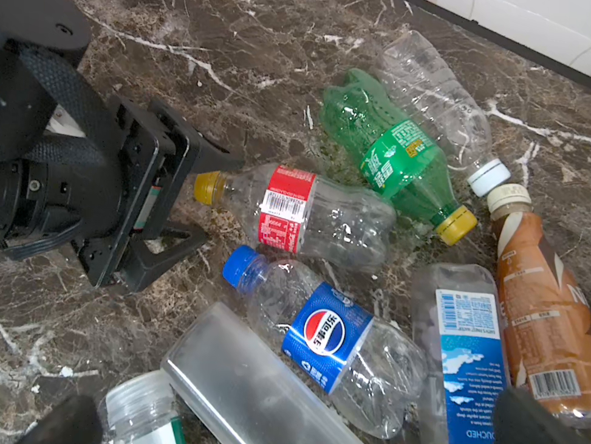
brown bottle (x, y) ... (546, 318)
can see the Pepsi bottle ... 1.
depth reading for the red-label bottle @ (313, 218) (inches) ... 11.9
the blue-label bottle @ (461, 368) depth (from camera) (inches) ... 10.7
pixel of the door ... Door not visible.
